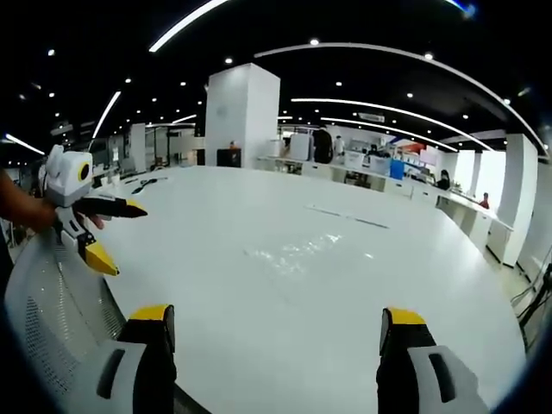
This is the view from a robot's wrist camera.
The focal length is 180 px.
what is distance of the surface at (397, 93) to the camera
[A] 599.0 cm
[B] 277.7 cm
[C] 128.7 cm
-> B
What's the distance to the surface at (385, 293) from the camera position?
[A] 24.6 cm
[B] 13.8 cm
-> A
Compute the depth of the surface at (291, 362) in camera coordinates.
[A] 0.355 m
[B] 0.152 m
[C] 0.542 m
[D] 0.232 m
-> B
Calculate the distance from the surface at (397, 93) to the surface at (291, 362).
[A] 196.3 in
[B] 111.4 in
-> A
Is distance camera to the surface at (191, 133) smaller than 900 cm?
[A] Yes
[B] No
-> A
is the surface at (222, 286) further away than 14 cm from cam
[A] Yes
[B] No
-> A
